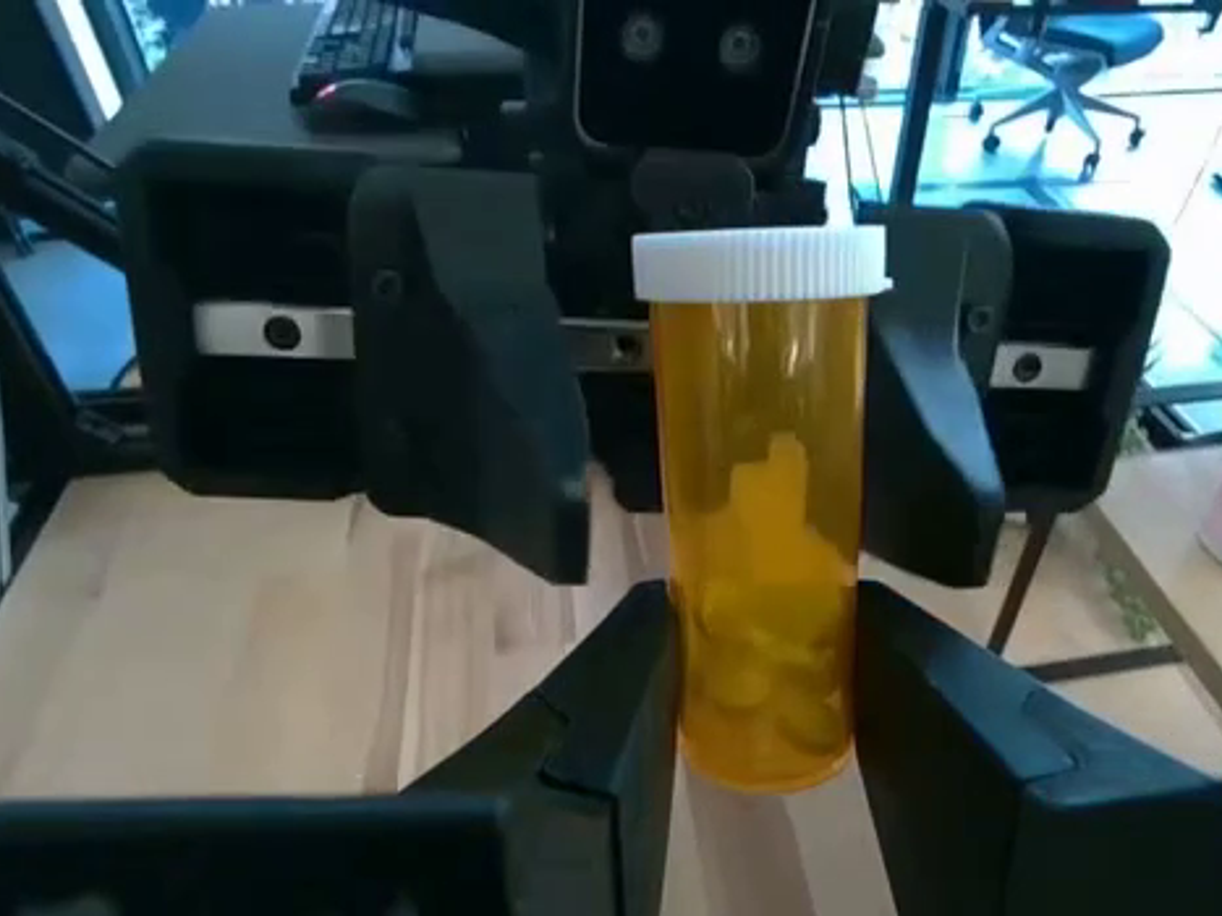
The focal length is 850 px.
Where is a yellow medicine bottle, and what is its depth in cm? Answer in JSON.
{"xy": [760, 291], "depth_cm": 8.6}
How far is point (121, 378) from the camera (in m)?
0.621
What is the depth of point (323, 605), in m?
0.468
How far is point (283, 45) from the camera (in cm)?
101.7
